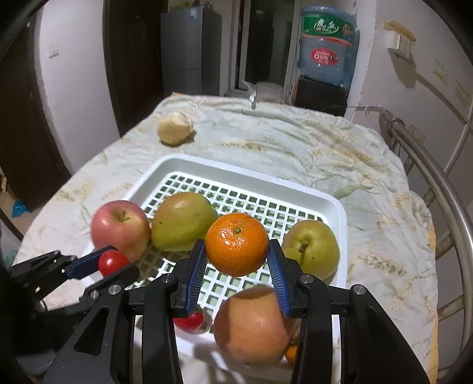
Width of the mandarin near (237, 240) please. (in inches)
Roughly 1.6 inches

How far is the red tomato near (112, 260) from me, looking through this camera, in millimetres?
Roughly 121 millimetres

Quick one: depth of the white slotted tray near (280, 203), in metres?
Roughly 0.270 metres

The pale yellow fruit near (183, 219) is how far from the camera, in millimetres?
Roughly 178 millimetres

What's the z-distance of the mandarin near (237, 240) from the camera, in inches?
Roughly 4.0 inches

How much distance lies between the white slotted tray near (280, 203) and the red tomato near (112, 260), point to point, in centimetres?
Roughly 23.2 centimetres

